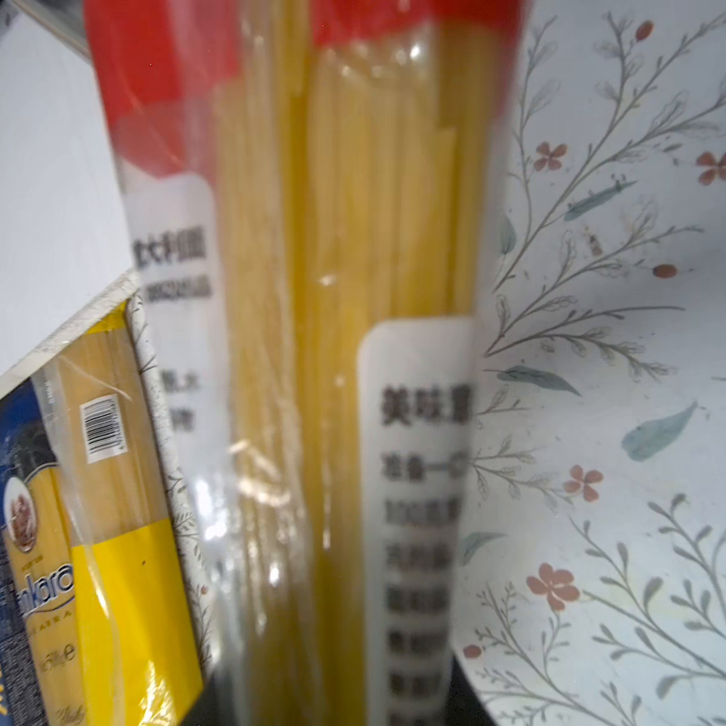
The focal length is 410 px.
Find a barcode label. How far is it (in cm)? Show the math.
Position in the image: (104, 440)
Endpoints: (96, 399), (108, 457)
Size in pixels = √((108 - 96)² + (457 - 399)²) = 59 px
True size ≈ 3.8 cm
Distance = focal length × true size / size in pixels = 410 × 3.8 / 59 = 26.4 cm
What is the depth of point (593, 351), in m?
0.179
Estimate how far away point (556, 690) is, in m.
0.180
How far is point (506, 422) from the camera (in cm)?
19.3
